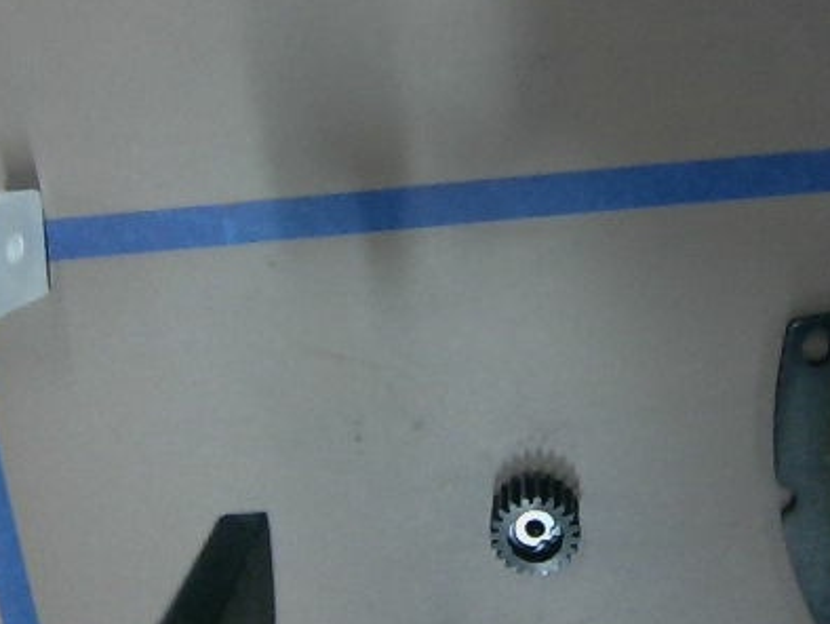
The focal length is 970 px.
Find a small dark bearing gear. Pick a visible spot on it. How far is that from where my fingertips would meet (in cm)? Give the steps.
Where the fingertips would meet: pixel (563, 528), depth: about 16.0 cm
Small dark bearing gear: pixel (536, 513), depth: about 23.8 cm
Forward = object depth - fingertip depth = 23.8 - 16.0 = 7.8 cm
Right of the fingertips: about -0.1 cm
Down from the fingertips: about 2.5 cm
Distance = sqrt(forward^2 + right^2 + down^2) = sqrt(7.8^2 + (-0.1)^2 + 2.5^2) = 8.2 cm
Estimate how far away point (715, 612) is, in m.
0.245
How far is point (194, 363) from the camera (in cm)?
23.4
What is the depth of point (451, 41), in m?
0.215
